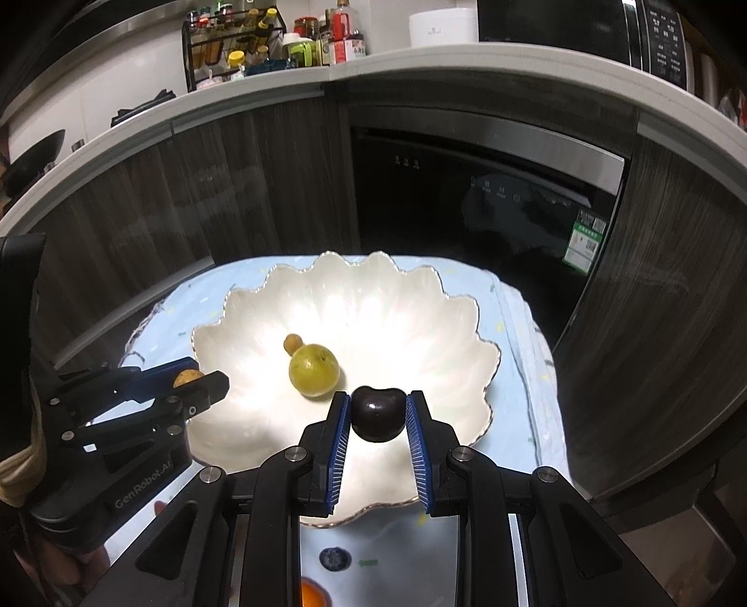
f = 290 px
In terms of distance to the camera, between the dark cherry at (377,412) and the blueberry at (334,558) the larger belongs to the blueberry.
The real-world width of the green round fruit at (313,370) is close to 4.7 cm.
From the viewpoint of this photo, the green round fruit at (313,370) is 24.3 cm away.
